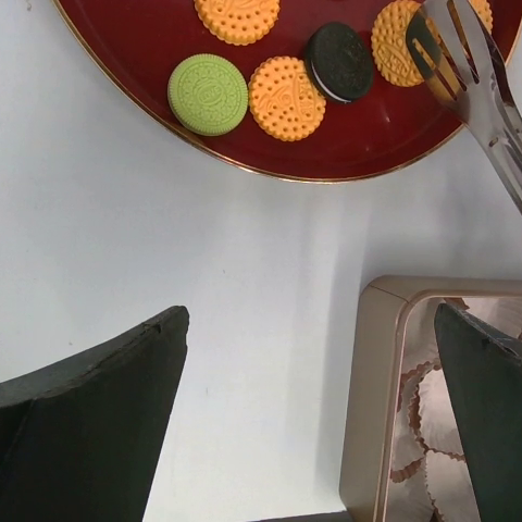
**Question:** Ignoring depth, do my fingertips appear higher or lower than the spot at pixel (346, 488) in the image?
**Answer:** Higher.

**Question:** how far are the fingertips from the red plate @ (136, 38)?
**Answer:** Roughly 18.7 cm.

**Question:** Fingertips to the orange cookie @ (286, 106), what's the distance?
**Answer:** Roughly 15.0 cm.

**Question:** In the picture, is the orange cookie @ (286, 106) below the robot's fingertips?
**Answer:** No.

